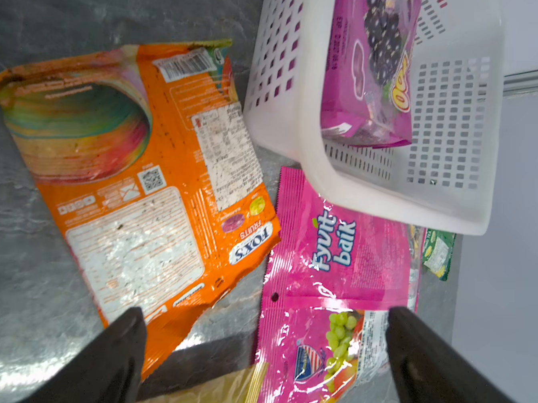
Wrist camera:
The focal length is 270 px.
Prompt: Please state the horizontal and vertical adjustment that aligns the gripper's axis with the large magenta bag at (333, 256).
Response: Go 7.0 cm right and 10.3 cm down.

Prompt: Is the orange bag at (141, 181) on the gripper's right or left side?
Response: Pretty sure it's left.

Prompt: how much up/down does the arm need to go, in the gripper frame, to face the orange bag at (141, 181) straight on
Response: That's 1.7 cm up, gripper frame.

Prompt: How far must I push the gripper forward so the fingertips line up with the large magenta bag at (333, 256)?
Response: Still 13.7 cm.

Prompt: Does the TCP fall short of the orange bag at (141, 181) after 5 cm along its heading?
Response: Yes

